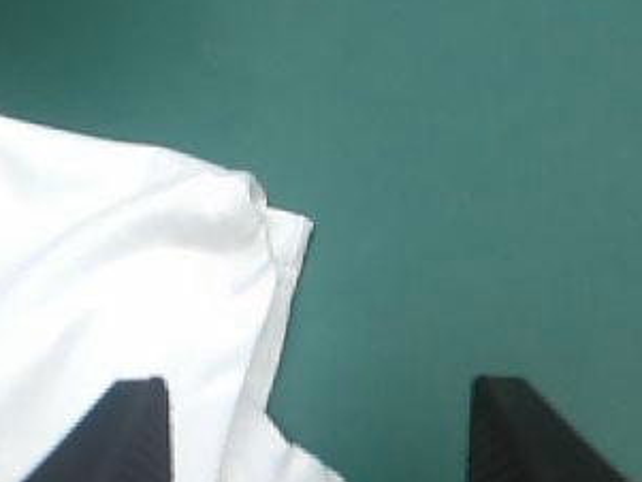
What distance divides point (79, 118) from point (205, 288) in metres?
0.070

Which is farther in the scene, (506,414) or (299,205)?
(299,205)

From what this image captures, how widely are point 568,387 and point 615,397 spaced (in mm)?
13

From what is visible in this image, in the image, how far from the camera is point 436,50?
33.5 centimetres

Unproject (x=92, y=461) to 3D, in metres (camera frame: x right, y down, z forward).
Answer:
(-0.021, 0.020, 0.098)

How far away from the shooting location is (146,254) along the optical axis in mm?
323

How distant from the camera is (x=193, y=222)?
323 mm

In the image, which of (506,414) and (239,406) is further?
(239,406)

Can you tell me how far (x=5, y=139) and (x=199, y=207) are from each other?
0.213 ft

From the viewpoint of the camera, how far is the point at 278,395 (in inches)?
12.38

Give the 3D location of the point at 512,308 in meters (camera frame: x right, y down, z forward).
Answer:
(0.057, 0.020, 0.316)

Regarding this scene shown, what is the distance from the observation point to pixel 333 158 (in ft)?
1.080

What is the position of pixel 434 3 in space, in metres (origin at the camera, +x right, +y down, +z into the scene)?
(0.037, -0.077, 0.339)

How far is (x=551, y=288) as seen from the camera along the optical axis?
31.7cm

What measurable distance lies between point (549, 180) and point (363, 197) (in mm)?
57

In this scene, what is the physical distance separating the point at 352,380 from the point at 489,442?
206 mm

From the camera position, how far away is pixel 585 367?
0.312 metres

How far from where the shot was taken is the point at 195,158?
1.084ft

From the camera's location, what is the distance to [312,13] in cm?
34.0
